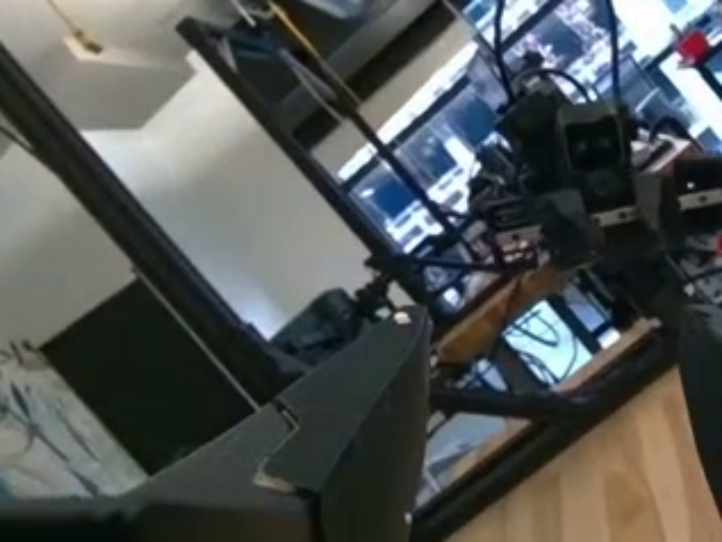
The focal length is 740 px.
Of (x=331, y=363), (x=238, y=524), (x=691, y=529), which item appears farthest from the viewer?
(x=691, y=529)

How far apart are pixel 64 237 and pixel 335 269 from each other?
46.36 inches

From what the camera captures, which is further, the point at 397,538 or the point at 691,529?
the point at 691,529

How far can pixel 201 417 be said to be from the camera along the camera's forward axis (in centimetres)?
320.2

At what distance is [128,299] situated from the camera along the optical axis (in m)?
3.258

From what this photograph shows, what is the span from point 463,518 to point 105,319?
273.7 centimetres

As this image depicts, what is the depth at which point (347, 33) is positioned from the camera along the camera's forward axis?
4.642m

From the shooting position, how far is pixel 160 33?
4217 millimetres

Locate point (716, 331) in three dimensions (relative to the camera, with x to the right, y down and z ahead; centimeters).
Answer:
(4.5, 0.8, 8.9)

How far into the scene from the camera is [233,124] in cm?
373.8

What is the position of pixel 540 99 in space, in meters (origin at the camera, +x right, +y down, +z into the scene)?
(0.141, -0.135, 0.562)

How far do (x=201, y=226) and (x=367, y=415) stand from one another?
12.401 ft

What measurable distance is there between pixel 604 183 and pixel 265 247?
3.206m

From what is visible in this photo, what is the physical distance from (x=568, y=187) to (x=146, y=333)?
2888mm

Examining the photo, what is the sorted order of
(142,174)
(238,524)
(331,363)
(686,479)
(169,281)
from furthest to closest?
1. (142,174)
2. (169,281)
3. (686,479)
4. (331,363)
5. (238,524)

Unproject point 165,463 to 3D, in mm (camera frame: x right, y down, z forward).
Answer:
(-756, 760, 3204)

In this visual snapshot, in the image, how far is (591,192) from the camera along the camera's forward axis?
0.527 metres

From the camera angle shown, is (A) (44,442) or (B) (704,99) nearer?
(A) (44,442)

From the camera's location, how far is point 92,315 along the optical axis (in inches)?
128.88

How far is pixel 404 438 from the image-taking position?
8.6 cm

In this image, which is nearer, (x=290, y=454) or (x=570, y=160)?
(x=290, y=454)

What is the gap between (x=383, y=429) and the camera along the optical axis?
7.7 centimetres

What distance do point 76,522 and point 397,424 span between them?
0.049 metres
